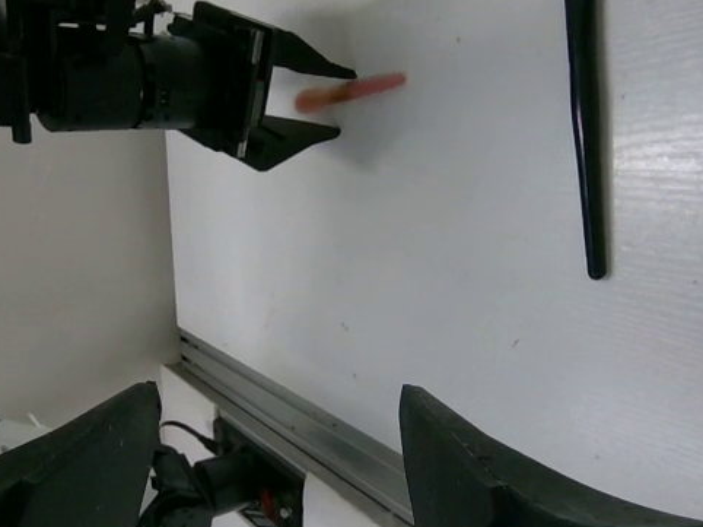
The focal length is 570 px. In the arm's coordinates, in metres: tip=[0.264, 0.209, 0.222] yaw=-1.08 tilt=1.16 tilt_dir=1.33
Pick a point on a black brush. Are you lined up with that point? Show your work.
Black brush: at (581, 123)
Where the gripper would land if lowered straight down: (685, 319)
Offset right in the image ≈ -0.051 m
Offset up in the image ≈ 0.086 m
Image right, in the arm's axes = (cos(yaw), sin(yaw)) = (cos(-1.08), sin(-1.08)) = (0.471, -0.882)
Image up, in the arm's axes = (-sin(yaw), cos(yaw)) = (0.882, 0.471)
Move = offset right × image right + offset up × image up = -0.051 × (0.471, -0.882) + 0.086 × (0.882, 0.471) = (0.052, 0.085) m
Goal = tip + move = (0.264, 0.209) + (0.052, 0.085) = (0.316, 0.294) m
Length of the move = √(0.052² + 0.085²) = 0.100 m
Lined up (within 0.02 m)? 0.100 ≥ 0.02, so no
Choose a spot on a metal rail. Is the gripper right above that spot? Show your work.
Metal rail: at (301, 434)
Where the gripper would land if lowered straight down: (685, 319)
Offset right in the image ≈ -0.329 m
Offset up in the image ≈ -0.174 m
Image right, in the arm's axes = (cos(yaw), sin(yaw)) = (cos(-1.08), sin(-1.08)) = (0.471, -0.882)
Image up, in the arm's axes = (-sin(yaw), cos(yaw)) = (0.882, 0.471)
Move = offset right × image right + offset up × image up = -0.329 × (0.471, -0.882) + (-0.174) × (0.882, 0.471) = (-0.308, 0.208) m
Goal = tip + move = (0.264, 0.209) + (-0.308, 0.208) = (-0.044, 0.417) m
Length of the move = √((-0.308)² + 0.208²) = 0.372 m
Lined up (within 0.02 m)? 0.372 ≥ 0.02, so no
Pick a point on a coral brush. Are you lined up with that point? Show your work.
Coral brush: at (355, 88)
Where the gripper would land if lowered straight down: (685, 319)
Offset right in the image ≈ -0.234 m
Offset up in the image ≈ 0.130 m
Image right, in the arm's axes = (cos(yaw), sin(yaw)) = (cos(-1.08), sin(-1.08)) = (0.471, -0.882)
Image up, in the arm's axes = (-sin(yaw), cos(yaw)) = (0.882, 0.471)
Move = offset right × image right + offset up × image up = -0.234 × (0.471, -0.882) + 0.130 × (0.882, 0.471) = (0.004, 0.268) m
Goal = tip + move = (0.264, 0.209) + (0.004, 0.268) = (0.268, 0.477) m
Length of the move = √(0.004² + 0.268²) = 0.268 m
Lined up (within 0.02 m)? 0.268 ≥ 0.02, so no
